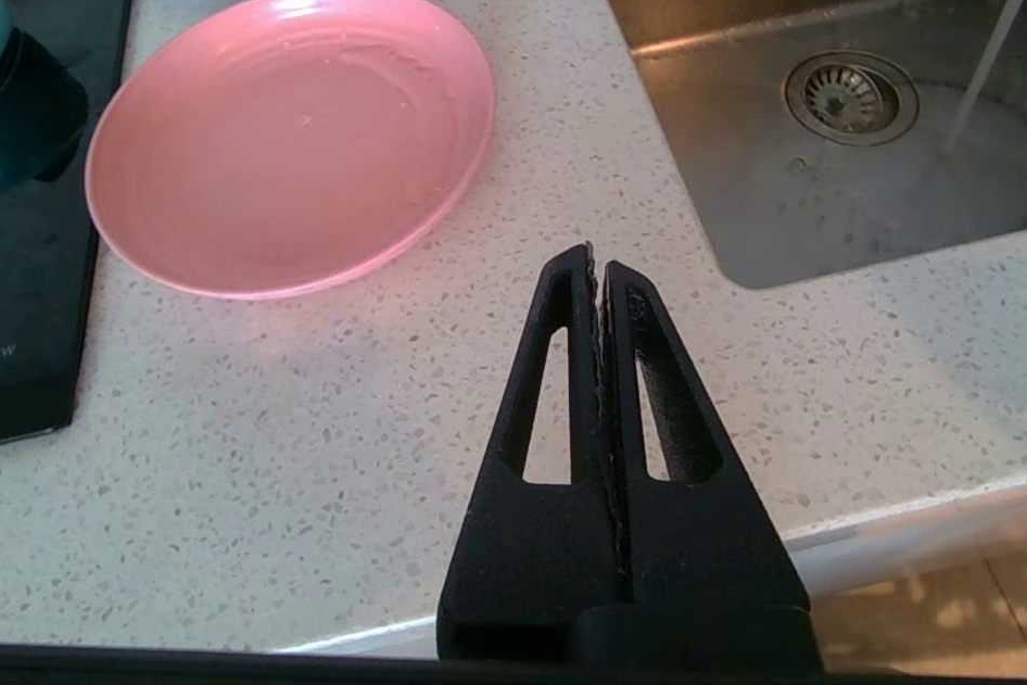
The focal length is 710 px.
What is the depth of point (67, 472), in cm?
29.0
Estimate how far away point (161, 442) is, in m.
0.29
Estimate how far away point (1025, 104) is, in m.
0.60
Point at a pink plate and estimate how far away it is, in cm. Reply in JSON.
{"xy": [295, 127], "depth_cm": 36.8}
